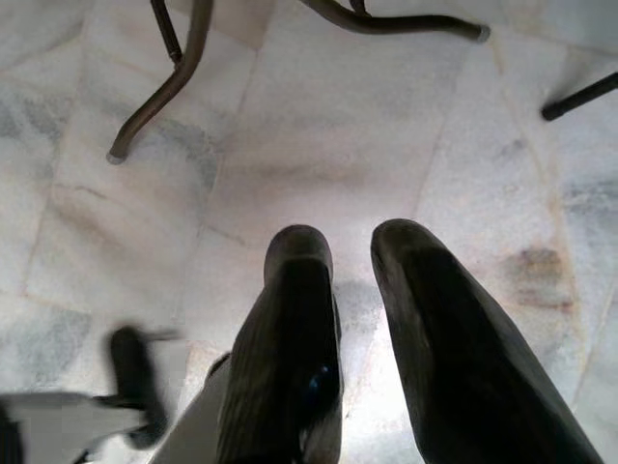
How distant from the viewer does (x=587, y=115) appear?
61.7 cm

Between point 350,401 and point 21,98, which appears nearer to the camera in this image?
point 350,401

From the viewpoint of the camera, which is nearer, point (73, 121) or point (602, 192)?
point (602, 192)

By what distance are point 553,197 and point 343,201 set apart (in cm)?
32.8

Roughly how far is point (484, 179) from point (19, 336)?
81.5 centimetres

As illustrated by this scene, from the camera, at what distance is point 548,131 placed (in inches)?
24.60

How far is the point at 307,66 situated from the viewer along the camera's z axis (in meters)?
0.65

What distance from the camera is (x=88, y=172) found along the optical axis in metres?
0.67

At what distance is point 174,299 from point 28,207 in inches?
12.24

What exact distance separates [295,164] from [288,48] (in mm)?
194

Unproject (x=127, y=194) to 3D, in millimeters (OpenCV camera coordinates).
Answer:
(-307, -57, 666)

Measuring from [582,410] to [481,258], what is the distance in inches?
10.82

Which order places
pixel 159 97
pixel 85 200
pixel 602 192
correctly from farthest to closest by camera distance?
pixel 85 200
pixel 602 192
pixel 159 97

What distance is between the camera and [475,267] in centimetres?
61.9

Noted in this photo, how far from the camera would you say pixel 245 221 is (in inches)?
25.41

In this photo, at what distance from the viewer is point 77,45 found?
2.237ft

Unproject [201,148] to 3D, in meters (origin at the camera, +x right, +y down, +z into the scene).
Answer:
(-0.180, -0.134, 0.657)

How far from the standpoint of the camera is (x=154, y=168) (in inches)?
26.11

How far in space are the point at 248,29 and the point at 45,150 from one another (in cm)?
40.9

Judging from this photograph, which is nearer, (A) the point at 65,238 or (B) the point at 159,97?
(B) the point at 159,97

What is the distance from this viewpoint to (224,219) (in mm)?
649

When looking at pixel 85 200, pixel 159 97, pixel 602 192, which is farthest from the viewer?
pixel 85 200

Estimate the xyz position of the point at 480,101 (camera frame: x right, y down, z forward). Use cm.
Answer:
(27.8, -20.4, 63.3)
